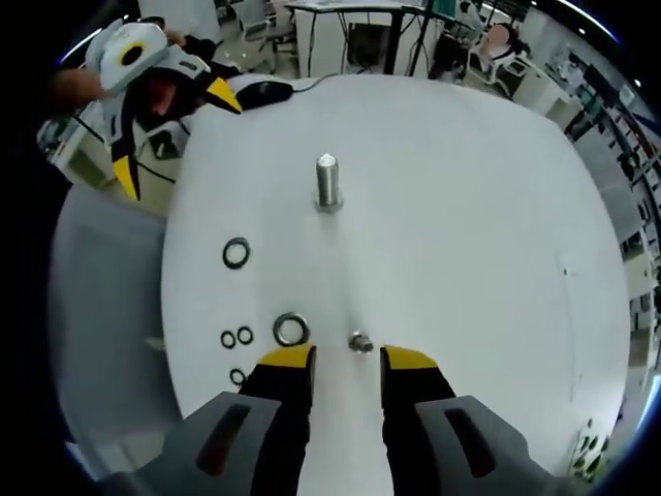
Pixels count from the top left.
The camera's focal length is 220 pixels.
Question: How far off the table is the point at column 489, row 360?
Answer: Its height is 0.000 m.

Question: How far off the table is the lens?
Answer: It's 0.208 m up.

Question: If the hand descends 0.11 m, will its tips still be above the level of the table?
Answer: No

